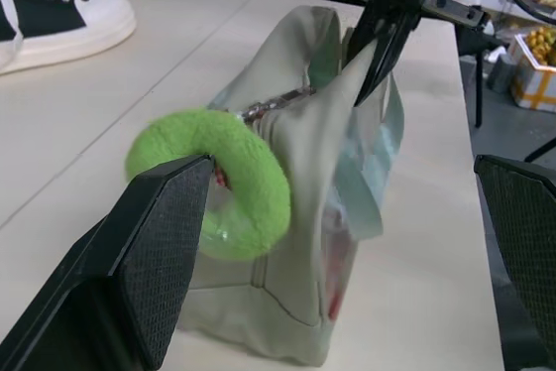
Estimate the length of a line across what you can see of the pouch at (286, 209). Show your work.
Actual size ≈ 21.9 cm
Edge pixels: (256, 353), (330, 8)
Size in pixels = sqrt((330 - 256)^2 + (353 - 8)^2) = 353 px
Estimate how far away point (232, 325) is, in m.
0.22
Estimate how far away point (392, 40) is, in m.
0.27
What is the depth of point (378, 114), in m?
0.28
